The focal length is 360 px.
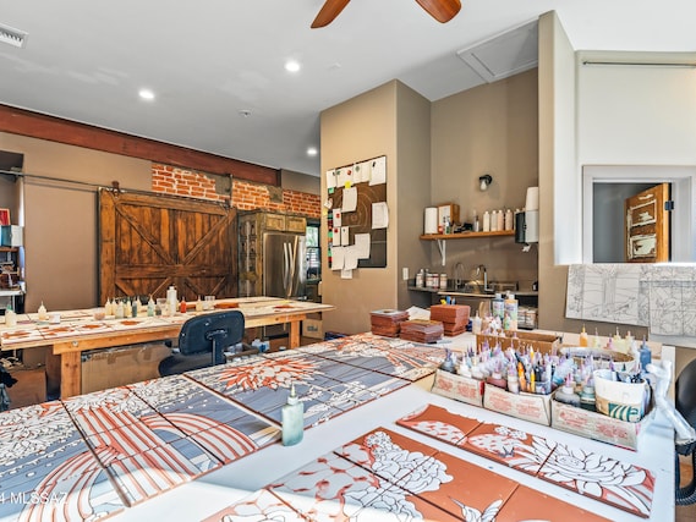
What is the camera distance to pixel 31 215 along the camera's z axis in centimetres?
448

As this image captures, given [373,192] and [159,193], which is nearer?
[373,192]

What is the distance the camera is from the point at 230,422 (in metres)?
1.06

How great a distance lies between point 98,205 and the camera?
4.96 meters

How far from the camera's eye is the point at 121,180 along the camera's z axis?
16.9 feet

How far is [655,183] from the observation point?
3.39m

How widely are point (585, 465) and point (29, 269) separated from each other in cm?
570

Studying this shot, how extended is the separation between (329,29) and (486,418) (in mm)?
3015

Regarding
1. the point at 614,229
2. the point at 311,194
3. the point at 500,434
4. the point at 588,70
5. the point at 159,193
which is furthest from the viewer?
the point at 311,194

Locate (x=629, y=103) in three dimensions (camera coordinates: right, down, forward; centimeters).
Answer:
(251, -140, 321)

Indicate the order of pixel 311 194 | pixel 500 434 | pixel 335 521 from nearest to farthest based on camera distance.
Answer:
pixel 335 521 → pixel 500 434 → pixel 311 194

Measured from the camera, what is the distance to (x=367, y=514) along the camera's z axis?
0.68 meters

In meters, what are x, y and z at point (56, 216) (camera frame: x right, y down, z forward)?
(-3.68, -0.56, 4.65)

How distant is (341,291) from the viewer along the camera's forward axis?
4208 millimetres

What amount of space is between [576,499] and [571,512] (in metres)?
0.05

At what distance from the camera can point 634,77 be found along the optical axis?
126 inches

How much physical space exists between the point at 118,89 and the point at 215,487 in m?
4.43

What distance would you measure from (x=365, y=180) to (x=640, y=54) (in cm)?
270

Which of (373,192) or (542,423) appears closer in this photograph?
(542,423)

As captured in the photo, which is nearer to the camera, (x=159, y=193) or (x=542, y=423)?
(x=542, y=423)

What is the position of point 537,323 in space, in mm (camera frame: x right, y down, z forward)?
(1548, 509, 2948)

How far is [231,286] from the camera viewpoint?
6.24 metres

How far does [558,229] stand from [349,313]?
7.36ft
